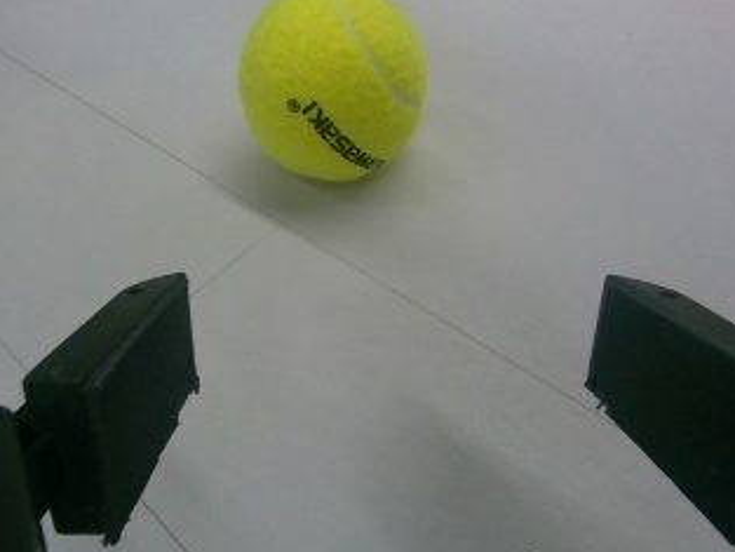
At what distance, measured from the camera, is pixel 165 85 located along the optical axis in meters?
0.247

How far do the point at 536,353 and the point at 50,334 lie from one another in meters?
0.150

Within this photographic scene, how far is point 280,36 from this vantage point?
155mm

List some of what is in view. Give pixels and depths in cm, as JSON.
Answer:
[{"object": "tennis ball", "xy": [334, 83], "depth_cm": 15.4}]

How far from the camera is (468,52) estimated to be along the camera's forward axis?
264 mm

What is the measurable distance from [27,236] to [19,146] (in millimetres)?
60

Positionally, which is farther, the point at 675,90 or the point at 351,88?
the point at 675,90

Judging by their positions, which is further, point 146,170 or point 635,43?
point 635,43

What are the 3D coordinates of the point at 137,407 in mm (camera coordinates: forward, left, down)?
(74, 34, 19)

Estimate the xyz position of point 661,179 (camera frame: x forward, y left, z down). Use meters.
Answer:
(0.202, -0.114, -0.037)

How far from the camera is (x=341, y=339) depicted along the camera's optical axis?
156 mm

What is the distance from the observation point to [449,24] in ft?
0.933

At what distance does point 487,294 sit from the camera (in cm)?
16.7

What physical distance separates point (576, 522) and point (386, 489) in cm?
4.6

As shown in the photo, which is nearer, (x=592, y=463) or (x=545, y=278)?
(x=592, y=463)

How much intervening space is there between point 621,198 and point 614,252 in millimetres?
29

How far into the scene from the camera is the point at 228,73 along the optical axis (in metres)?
0.253

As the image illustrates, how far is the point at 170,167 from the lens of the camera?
0.678 feet
